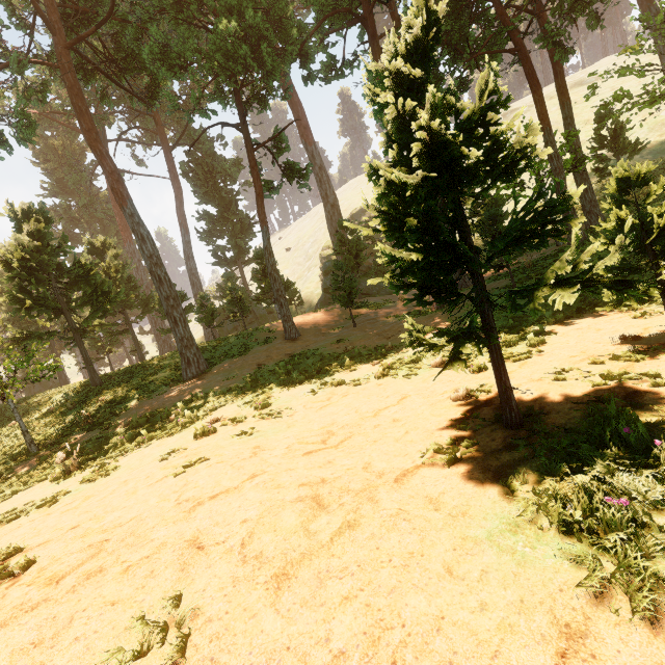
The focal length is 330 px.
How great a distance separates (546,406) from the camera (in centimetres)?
559

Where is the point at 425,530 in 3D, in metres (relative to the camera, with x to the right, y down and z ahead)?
(0.99, 2.11, 3.55)

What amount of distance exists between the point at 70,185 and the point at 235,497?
171 ft

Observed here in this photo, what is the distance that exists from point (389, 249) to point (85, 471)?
35.3 feet

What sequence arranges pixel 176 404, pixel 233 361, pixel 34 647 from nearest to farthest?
pixel 34 647 → pixel 176 404 → pixel 233 361

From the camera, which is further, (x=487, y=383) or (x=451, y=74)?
(x=451, y=74)

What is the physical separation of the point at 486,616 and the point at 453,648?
37 centimetres

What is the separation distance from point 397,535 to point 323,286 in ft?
89.9

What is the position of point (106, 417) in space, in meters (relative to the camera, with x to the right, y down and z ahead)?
(-10.39, 3.89, 15.29)

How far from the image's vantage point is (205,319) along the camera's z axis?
22984 millimetres

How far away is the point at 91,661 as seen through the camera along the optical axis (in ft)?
9.30

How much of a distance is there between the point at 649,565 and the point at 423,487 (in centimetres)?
220

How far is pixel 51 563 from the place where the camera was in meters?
4.45

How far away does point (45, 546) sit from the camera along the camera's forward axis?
16.7 feet

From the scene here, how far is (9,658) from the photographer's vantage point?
119 inches

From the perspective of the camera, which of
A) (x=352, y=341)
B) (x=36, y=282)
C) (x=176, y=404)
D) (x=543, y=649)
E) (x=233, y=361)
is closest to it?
(x=543, y=649)

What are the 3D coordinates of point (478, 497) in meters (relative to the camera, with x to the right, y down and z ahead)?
(1.71, 1.93, 3.90)

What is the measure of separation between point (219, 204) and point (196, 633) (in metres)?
39.9

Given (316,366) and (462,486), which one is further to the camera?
(316,366)

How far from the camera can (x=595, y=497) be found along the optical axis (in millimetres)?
3033

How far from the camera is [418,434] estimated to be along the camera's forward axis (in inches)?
236

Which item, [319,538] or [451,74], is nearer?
[319,538]

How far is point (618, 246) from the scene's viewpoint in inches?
134
